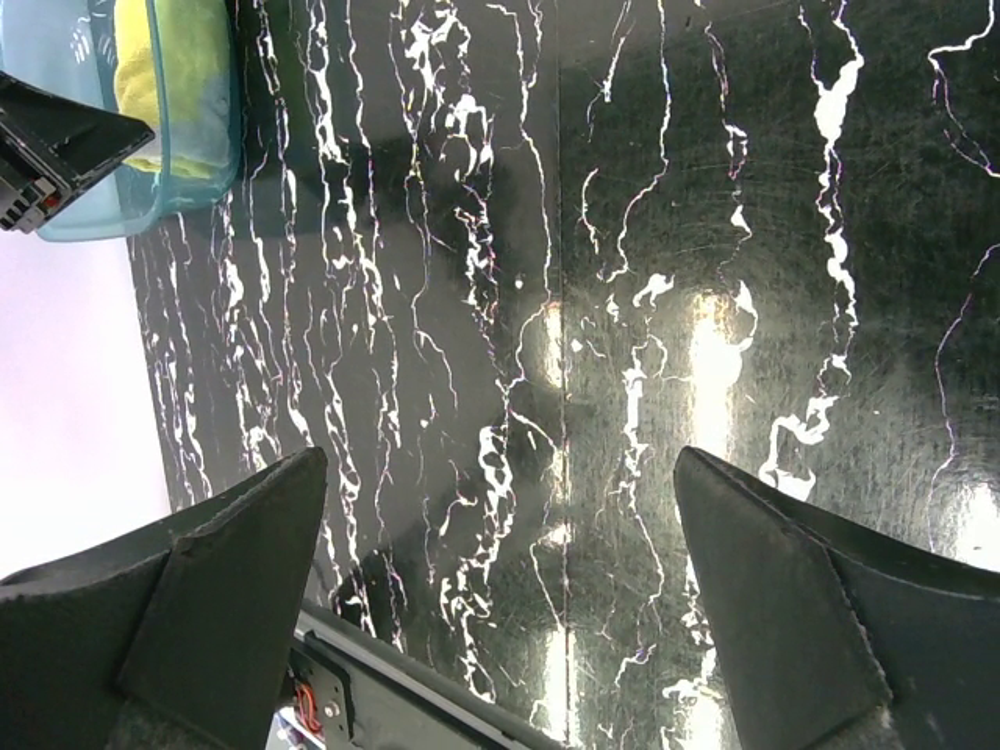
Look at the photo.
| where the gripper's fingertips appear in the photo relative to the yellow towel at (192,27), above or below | below |
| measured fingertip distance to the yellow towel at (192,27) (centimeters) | 44.6 |
